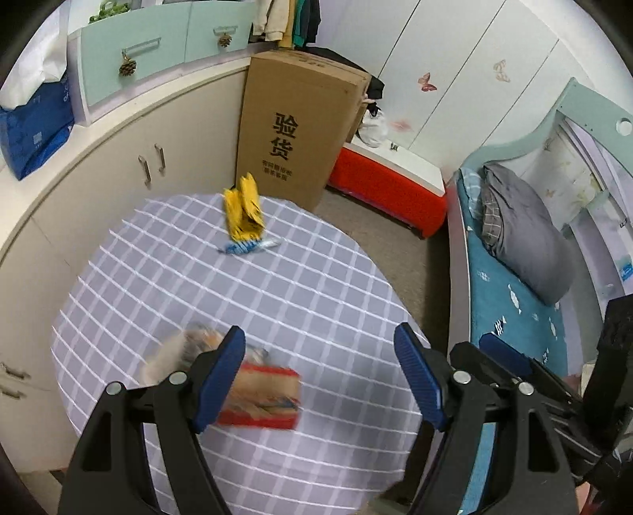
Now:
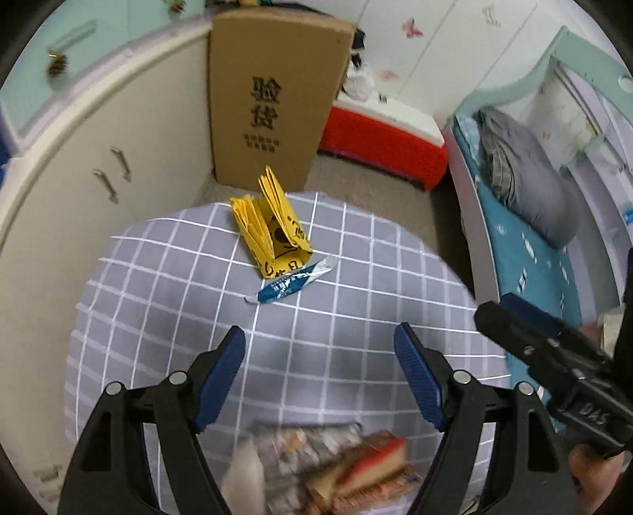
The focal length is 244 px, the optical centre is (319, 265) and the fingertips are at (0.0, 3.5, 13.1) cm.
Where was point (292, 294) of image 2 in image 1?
[248, 254]
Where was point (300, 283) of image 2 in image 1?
[254, 247]
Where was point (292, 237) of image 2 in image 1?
[251, 213]
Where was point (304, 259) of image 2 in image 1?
[260, 234]
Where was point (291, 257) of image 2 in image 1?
[252, 231]
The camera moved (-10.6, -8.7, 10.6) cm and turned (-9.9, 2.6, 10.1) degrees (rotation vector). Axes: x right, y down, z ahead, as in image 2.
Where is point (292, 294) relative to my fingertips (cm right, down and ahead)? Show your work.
In image 1: (248, 254)
Lens distortion: small
Without the rotation = (248, 254) rotated by (9.9, -2.6, -10.1) degrees = (230, 225)
Disparity in y = 225 - 294 = -69 px
Pixels from centre = 225 - 265 = -40 px
Depth = (focal length * move down - pixels from centre * move ahead) / disparity = (244 * (-8.7) - (-40) * 10.6) / (-69) = (-2122.8 - (-424)) / (-69) = -1698.8 / (-69) = 24.6 cm
Right of the camera = (x - centre x) * depth / focal length = (292 - 319) * 24.6 / 244 = -2.7 cm
Down from the camera = (y - centre y) * depth / focal length = (294 - 265) * 24.6 / 244 = 2.9 cm
From the fingertips = (right, down, depth) - fingertips = (-2.7, 2.9, 24.6) - (0.0, 3.5, 13.1) = (-2.7, -0.6, 11.5) cm
Between the fingers? no
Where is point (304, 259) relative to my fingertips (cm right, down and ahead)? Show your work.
In image 1: (260, 234)
Lens distortion: small
Without the rotation = (260, 234) rotated by (9.9, -2.6, -10.1) degrees = (237, 202)
Disparity in x = 237 - 304 = -67 px
Pixels from centre = 237 - 319 = -82 px
Depth = (focal length * move right - pixels from centre * move ahead) / disparity = (244 * (-10.6) - (-82) * 10.6) / (-67) = (-2586.4 - (-869.2)) / (-67) = -1717.2 / (-67) = 25.6 cm
Right of the camera = (x - centre x) * depth / focal length = (304 - 319) * 25.6 / 244 = -1.6 cm
Down from the camera = (y - centre y) * depth / focal length = (259 - 265) * 25.6 / 244 = -0.6 cm
From the fingertips = (right, down, depth) - fingertips = (-1.6, -0.6, 25.6) - (0.0, 3.5, 13.1) = (-1.6, -4.1, 12.5) cm
Between the fingers? no
